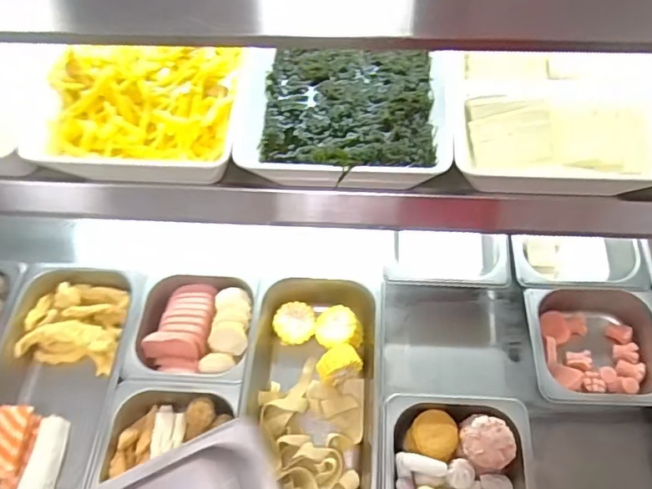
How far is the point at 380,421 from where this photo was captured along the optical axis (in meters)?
0.64

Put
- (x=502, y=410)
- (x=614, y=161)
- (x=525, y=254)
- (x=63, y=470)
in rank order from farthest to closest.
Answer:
(x=525, y=254), (x=63, y=470), (x=502, y=410), (x=614, y=161)

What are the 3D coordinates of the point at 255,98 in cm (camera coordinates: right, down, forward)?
(-7.2, -15.1, 55.0)

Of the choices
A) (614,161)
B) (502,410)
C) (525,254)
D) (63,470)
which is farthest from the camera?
(525,254)

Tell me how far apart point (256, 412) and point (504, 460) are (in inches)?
11.98

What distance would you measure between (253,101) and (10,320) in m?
0.49

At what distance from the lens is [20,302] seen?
29.99 inches

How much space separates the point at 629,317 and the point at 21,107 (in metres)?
0.85

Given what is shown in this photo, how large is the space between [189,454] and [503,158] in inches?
16.11

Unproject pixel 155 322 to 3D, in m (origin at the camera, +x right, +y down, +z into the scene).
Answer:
(-0.238, 0.109, 0.749)

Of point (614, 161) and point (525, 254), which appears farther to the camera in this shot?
point (525, 254)

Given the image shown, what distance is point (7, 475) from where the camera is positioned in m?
0.67

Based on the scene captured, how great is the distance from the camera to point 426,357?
0.76 metres

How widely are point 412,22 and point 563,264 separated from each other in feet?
4.48

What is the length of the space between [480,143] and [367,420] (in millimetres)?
376

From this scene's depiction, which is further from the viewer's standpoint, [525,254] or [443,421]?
[525,254]

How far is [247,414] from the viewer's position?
658 mm

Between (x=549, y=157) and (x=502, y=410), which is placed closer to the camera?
(x=549, y=157)

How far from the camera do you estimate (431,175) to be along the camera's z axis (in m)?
0.50

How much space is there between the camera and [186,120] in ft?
1.76

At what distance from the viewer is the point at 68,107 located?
0.56 m

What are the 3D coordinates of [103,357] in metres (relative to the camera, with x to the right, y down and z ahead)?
(-0.312, 0.159, 0.754)

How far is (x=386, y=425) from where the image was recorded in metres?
0.64
